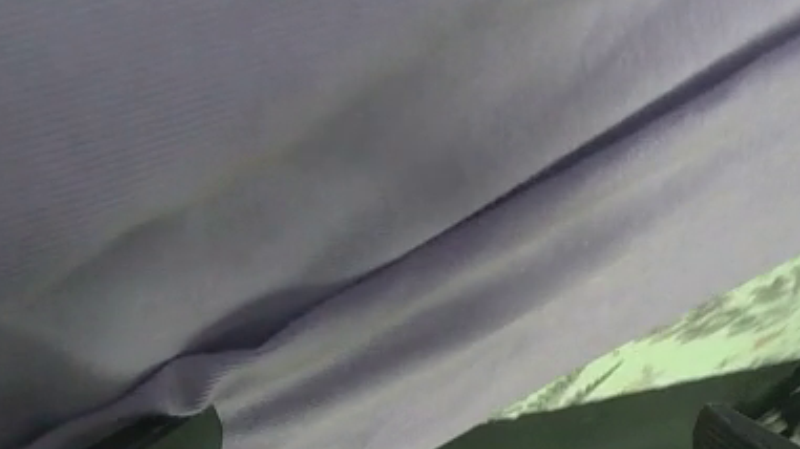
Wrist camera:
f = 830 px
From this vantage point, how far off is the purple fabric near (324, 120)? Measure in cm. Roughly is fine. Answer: About 10 centimetres.
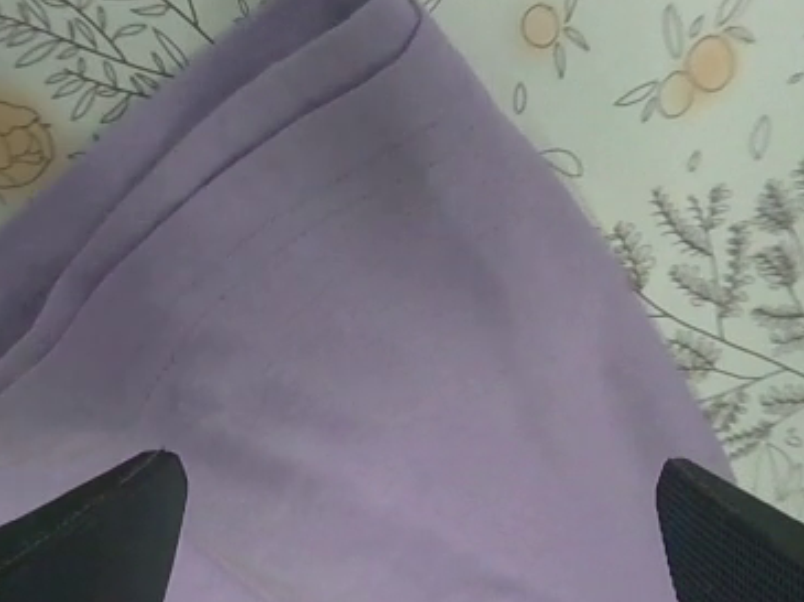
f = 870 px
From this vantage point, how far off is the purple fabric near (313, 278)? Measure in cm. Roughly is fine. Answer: About 18 centimetres.
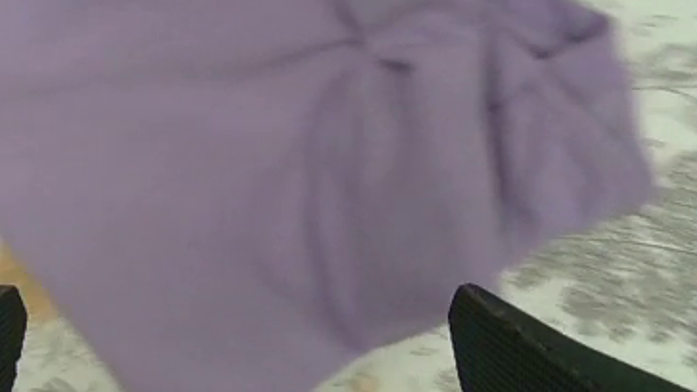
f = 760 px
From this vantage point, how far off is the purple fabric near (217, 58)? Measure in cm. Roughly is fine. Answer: About 28 centimetres.
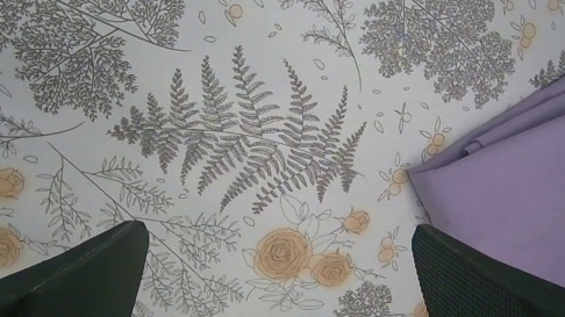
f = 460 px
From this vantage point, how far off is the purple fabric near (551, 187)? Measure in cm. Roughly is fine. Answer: About 33 centimetres.
